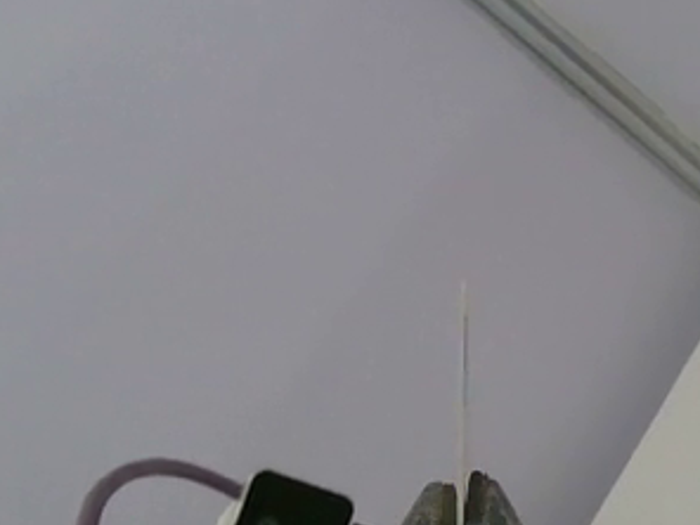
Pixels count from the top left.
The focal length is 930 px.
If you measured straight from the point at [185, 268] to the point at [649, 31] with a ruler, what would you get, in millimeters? 456 mm
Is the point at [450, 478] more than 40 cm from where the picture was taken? yes
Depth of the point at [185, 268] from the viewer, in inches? 32.0 in
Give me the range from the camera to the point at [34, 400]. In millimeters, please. 766 mm
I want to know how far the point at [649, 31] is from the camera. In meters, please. 0.826 m
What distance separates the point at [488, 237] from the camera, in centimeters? 87.1 cm
